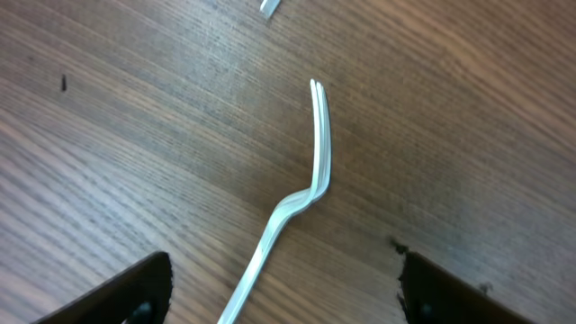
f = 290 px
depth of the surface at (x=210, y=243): 14 cm
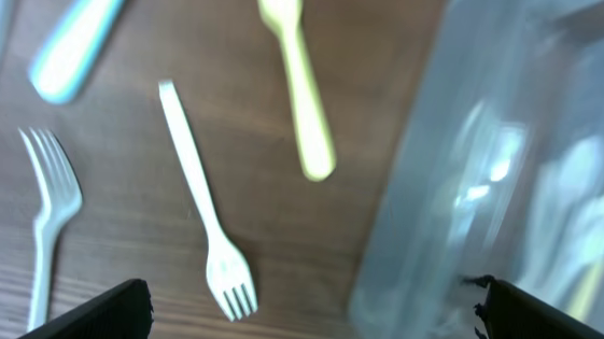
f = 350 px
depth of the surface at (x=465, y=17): 27 cm
